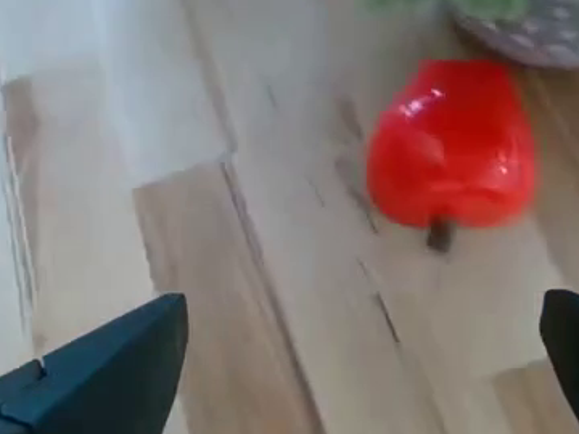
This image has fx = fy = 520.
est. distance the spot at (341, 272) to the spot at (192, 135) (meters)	0.076
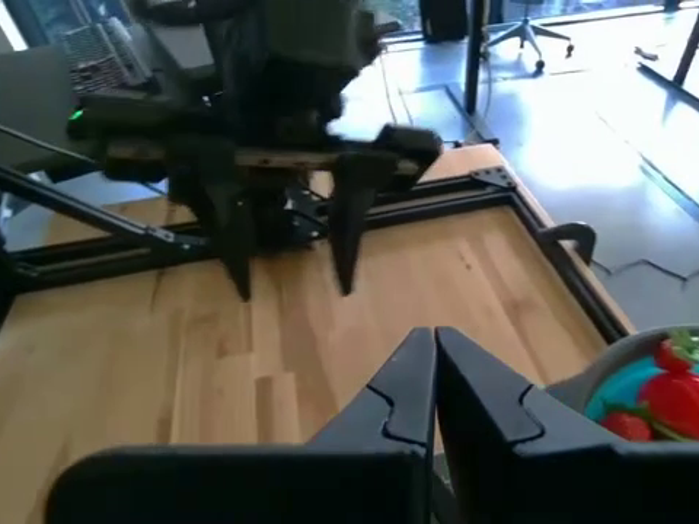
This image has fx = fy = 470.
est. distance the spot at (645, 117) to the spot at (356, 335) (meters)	2.809
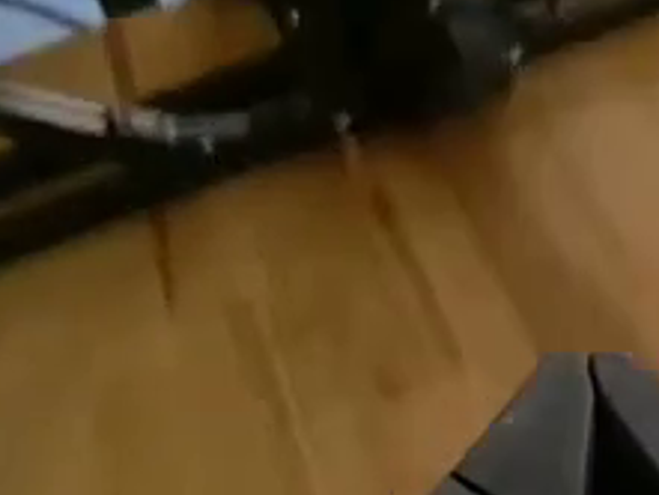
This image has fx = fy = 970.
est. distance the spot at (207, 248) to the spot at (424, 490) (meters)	0.194
